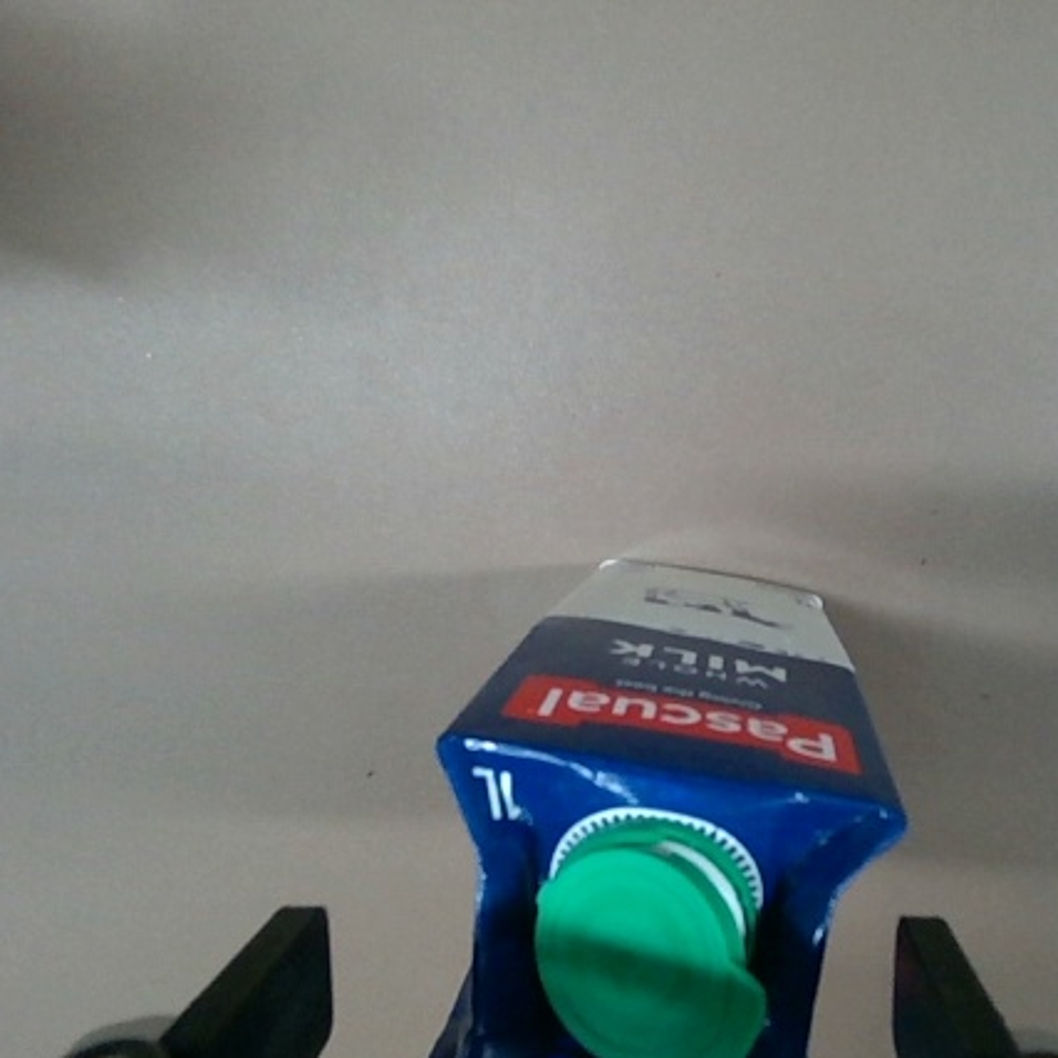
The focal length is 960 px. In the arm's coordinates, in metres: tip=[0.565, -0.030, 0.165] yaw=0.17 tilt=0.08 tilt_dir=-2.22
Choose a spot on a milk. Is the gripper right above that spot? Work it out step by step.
Milk: at (660, 930)
Going straight down, the gripper lands at: (614, 968)
Error right in the image ≈ 0.010 m
Error up in the image ≈ 0.023 m
Image right, in the arm's axes = (cos(yaw), sin(yaw)) = (cos(0.17), sin(0.17)) = (0.986, 0.169)
Image up, in the arm's axes = (-sin(yaw), cos(yaw)) = (-0.169, 0.986)
Move = error right * image right + error up * image up = 0.010 * (0.986, 0.169) + 0.023 * (-0.169, 0.986) = (0.006, 0.024) m
Target = tip + move = (0.565, -0.030) + (0.006, 0.024) = (0.571, -0.006) m
Length of the move = sqrt(0.006^2 + 0.024^2) = 0.025 m
Lined up (within 0.02 m)? 0.025 >= 0.02, so no
